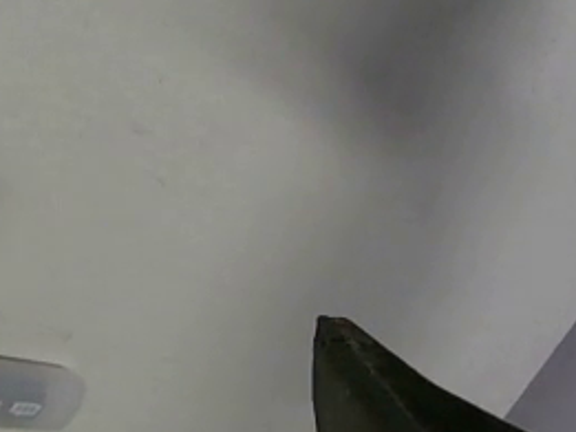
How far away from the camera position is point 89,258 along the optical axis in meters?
0.279

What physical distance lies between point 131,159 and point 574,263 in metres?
0.446

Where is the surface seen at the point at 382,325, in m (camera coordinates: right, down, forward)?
(0.048, 0.058, 0.467)

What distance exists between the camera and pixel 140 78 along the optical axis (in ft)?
0.833

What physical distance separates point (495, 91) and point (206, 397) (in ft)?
0.633

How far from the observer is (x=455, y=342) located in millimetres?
556

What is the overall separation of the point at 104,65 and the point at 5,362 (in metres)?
0.102

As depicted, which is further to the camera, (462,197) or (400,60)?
(462,197)

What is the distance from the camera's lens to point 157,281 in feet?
1.019

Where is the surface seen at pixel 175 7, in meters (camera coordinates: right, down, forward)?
(-0.033, -0.060, 0.250)

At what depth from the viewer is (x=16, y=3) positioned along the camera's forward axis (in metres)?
0.211

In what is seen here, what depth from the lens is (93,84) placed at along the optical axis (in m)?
0.242

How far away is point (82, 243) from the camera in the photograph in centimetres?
27.3

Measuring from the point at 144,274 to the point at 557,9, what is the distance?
23.6 centimetres

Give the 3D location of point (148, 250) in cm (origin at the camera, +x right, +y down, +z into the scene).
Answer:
(-4.9, 1.2, 29.7)

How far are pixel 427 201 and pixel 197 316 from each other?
5.56 inches

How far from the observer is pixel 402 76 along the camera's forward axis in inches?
13.94

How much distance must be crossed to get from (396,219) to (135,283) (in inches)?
6.03

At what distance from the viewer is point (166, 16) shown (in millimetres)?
249
